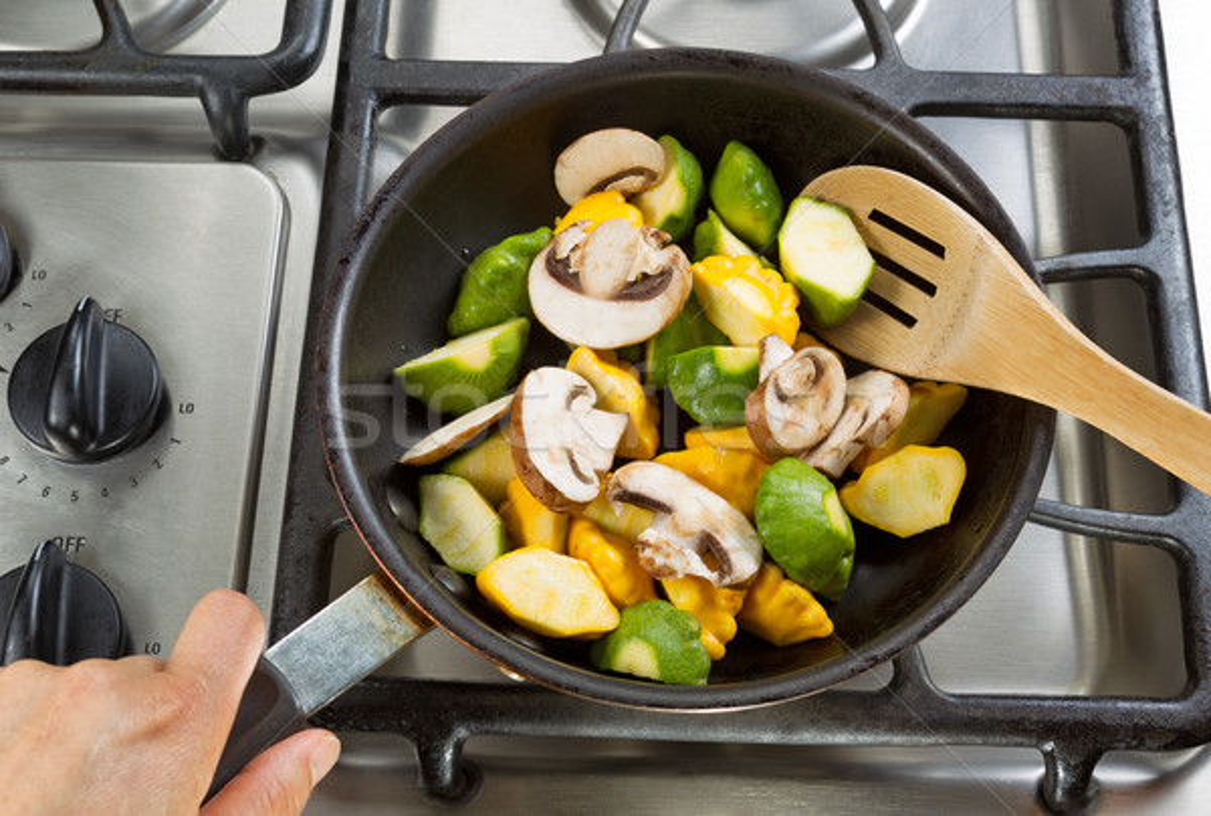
the green vegetable piece at (806, 526) - width	0.029 m.
the sliced mushroom at (608, 283) - width	0.057 m.
the green vegetable piece at (806, 526) length	0.049 m.
